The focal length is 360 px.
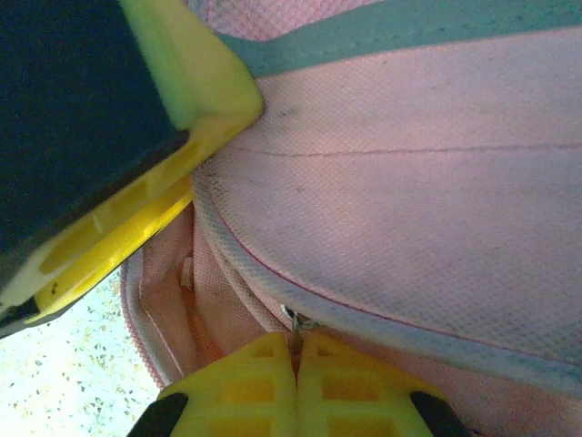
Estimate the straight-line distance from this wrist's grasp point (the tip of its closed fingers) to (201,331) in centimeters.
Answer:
3.8

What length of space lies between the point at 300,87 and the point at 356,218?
0.105 feet

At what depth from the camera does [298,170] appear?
8.1 centimetres

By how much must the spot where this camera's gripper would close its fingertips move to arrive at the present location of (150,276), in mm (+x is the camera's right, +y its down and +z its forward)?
(-45, -18, 16)

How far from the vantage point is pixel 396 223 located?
74 mm

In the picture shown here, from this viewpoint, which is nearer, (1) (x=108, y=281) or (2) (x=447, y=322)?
(2) (x=447, y=322)

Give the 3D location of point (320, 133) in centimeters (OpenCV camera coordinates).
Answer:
(0.6, -2.0, 7.9)

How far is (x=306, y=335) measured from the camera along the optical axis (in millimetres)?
87

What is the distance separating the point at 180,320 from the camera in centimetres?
11.3

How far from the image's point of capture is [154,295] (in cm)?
11.0

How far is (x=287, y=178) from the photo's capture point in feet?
0.270

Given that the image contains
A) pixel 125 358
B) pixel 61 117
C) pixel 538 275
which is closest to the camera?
pixel 61 117

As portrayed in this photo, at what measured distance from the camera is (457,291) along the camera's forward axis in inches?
2.64

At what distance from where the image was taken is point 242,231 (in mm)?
83

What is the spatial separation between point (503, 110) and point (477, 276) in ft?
0.105

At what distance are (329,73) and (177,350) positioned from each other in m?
0.090

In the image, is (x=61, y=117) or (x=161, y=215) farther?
(x=161, y=215)

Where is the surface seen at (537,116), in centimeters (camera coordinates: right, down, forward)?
(4.6, -2.0, 6.6)

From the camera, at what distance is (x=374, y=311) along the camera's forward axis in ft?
0.231

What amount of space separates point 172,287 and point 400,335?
7.6cm

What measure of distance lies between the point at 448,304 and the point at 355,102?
45 mm

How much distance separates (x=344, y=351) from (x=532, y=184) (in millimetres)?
51

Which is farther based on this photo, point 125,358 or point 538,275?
point 125,358

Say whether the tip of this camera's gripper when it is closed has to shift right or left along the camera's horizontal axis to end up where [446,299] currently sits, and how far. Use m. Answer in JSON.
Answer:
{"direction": "right", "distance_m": 0.028}

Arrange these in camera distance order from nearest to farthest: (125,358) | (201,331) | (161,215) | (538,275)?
(538,275) < (161,215) < (201,331) < (125,358)

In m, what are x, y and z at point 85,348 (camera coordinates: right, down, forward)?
(-0.101, 0.061, 0.172)

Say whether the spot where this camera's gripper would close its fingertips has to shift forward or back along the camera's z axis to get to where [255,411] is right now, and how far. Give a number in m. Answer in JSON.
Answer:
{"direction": "back", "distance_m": 0.035}
